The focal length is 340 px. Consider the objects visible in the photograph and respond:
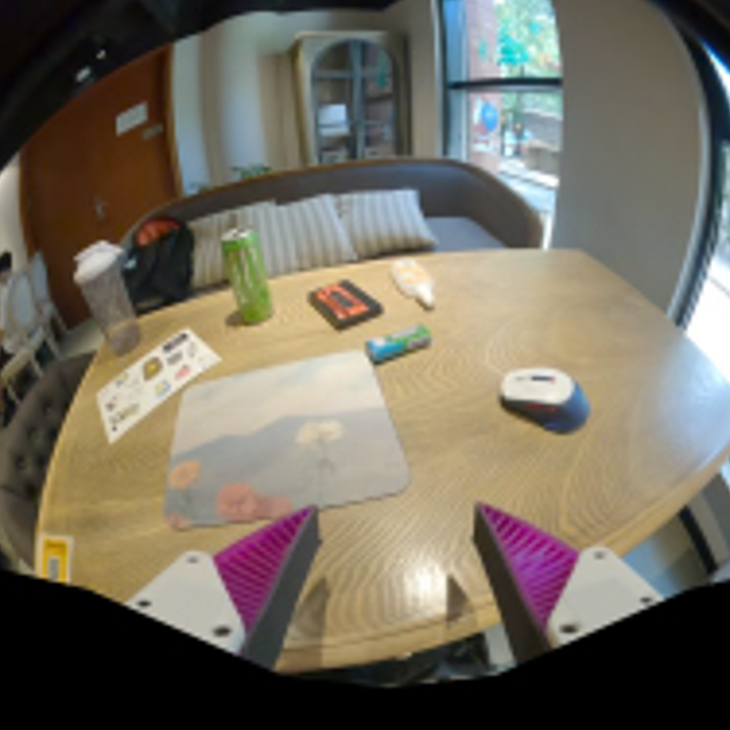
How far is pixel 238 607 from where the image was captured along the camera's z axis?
7.2cm

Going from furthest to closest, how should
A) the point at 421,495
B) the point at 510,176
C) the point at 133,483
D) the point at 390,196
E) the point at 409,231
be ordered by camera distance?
the point at 510,176 → the point at 390,196 → the point at 409,231 → the point at 133,483 → the point at 421,495

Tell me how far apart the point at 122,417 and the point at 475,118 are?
7.916 ft

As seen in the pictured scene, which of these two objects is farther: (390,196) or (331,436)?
(390,196)

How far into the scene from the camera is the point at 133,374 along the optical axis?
478mm

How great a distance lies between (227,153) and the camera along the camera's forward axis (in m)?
2.224

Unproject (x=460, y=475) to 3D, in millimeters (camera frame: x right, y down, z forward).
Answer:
(89, 105, 302)

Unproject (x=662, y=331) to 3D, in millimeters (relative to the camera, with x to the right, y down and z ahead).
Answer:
(552, -71, 448)

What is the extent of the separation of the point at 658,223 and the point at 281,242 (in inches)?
53.21

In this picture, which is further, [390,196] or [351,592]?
[390,196]

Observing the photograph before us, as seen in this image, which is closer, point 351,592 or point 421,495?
point 351,592

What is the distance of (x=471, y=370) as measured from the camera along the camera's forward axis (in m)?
0.411

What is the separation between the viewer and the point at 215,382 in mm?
438

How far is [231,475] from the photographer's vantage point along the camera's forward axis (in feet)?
1.058

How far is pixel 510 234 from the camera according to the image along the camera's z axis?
1.202 m

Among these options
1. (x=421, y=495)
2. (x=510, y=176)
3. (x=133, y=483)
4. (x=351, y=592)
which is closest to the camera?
(x=351, y=592)

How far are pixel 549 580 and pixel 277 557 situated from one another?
9.3 cm

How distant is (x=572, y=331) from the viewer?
0.456m

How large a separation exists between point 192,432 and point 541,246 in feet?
4.111

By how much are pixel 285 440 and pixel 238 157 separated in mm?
2819

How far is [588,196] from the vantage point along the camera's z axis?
3.205ft

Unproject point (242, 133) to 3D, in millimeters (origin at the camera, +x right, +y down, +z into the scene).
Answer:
(-1038, -1899, 2159)

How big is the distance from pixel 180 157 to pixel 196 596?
3.142m
